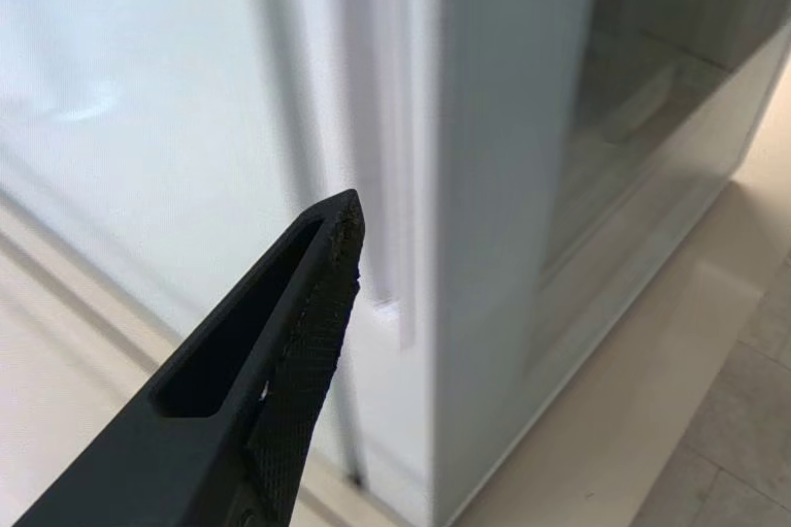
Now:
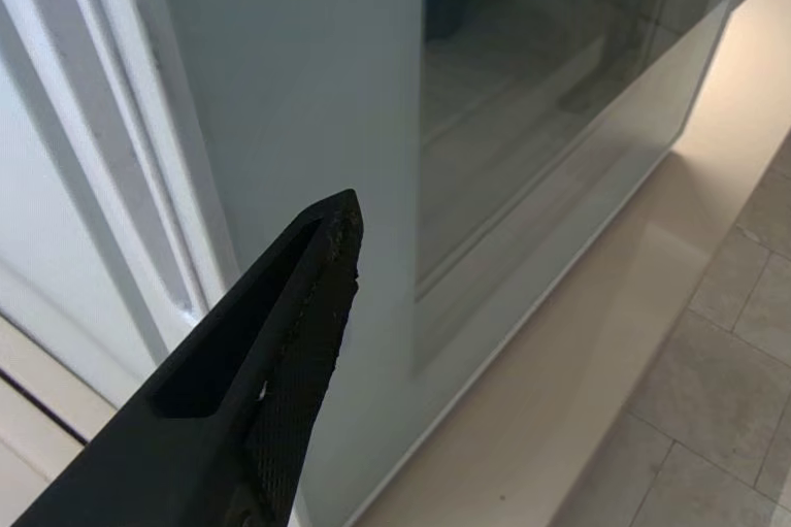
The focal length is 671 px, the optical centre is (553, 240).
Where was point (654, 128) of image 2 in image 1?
[716, 159]
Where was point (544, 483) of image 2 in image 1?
[624, 488]
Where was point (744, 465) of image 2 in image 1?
out of view
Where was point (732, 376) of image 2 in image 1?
[778, 405]
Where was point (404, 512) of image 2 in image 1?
[500, 511]
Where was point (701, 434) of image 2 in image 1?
[747, 462]
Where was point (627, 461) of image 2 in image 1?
[673, 487]
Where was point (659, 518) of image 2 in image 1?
out of view
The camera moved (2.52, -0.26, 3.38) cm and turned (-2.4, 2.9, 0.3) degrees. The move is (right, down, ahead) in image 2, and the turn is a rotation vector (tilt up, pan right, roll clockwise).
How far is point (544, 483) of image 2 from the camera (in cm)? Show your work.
Same point in image 1: (624, 488)
Lens distortion: small
Corrected for the turn = (624, 488) rotated by (2.4, -2.9, -0.3) degrees = (590, 455)
Disparity in x = 590 - 544 = 46 px
Pixels from centre = 590 - 553 = 37 px
Depth = (focal length · move right - pixels from centre · move ahead) / disparity = (671 · 2.52 - 37 · 3.38) / 46 = (1690.92 - 125.06) / 46 = 1565.86 / 46 = 34.0 cm
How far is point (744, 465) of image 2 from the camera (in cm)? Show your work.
Same point in image 1: out of view, so can't triangulate
Estimated depth ≈ 129.0 cm
